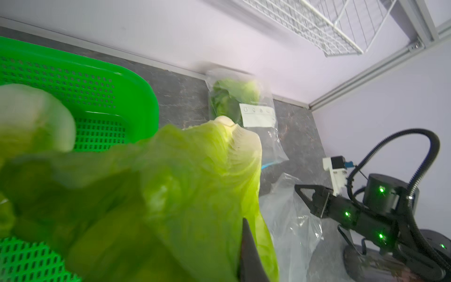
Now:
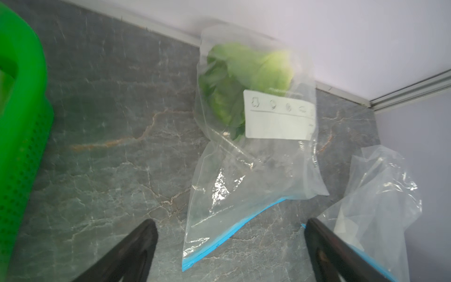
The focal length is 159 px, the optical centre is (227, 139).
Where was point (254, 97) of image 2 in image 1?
[244, 106]
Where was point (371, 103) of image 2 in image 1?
[309, 106]
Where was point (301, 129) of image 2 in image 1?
[268, 121]
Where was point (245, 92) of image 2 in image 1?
[240, 104]
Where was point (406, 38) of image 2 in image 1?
[316, 68]
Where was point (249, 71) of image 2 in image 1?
[239, 93]
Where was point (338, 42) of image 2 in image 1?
[281, 71]
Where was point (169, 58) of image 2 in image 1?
[185, 88]
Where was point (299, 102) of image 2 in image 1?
[265, 107]
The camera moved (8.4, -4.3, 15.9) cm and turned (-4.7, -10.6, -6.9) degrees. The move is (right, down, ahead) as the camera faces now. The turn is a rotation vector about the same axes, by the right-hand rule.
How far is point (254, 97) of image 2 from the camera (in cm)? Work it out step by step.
Same point in image 1: (244, 106)
Lens distortion: small
Corrected for the turn = (244, 106) rotated by (4.7, 10.6, 6.9) degrees = (280, 95)
Disparity in x = 280 - 254 = 26 px
Pixels from centre = 280 - 227 = 53 px
Depth = (focal length · move right - pixels from centre · move ahead) / disparity = (159 · 8.4 - 53 · 15.9) / 26 = (1335.6 - 842.7) / 26 = 492.9 / 26 = 19.0 cm
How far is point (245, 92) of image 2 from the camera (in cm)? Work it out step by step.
Same point in image 1: (240, 104)
Lens distortion: small
Corrected for the turn = (240, 104) rotated by (4.7, 10.6, 6.9) degrees = (276, 92)
Disparity in x = 276 - 245 = 31 px
Pixels from centre = 276 - 227 = 49 px
Depth = (focal length · move right - pixels from centre · move ahead) / disparity = (159 · 8.4 - 49 · 15.9) / 31 = (1335.6 - 779.1) / 31 = 556.5 / 31 = 18.0 cm
